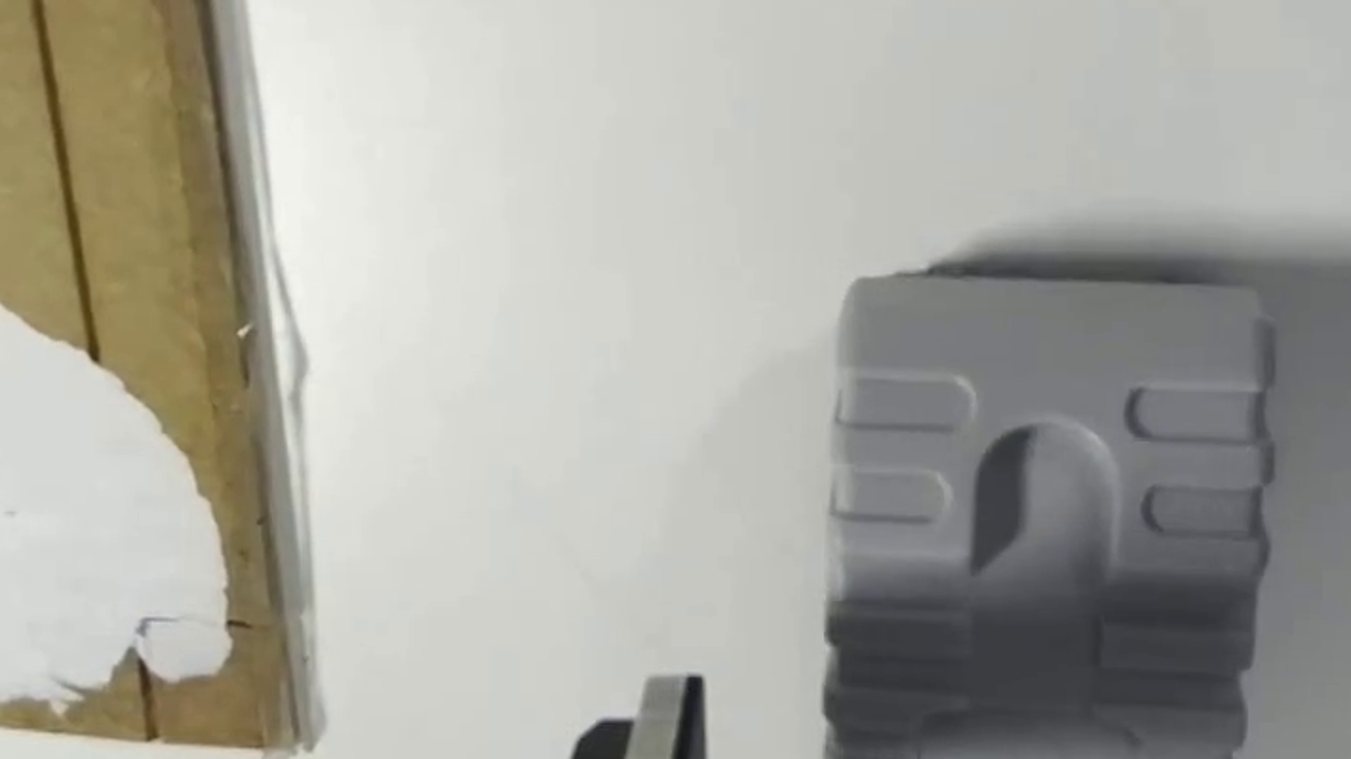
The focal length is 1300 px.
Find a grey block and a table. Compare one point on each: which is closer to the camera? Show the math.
Grey block: pixel (1043, 626), depth ≈ 16.2 cm
Table: pixel (541, 457), depth ≈ 21.9 cm
Depths: 16.2 < 21.9
Closer: grey block
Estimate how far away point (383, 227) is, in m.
0.21
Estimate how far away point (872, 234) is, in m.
0.20
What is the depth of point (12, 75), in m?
0.20
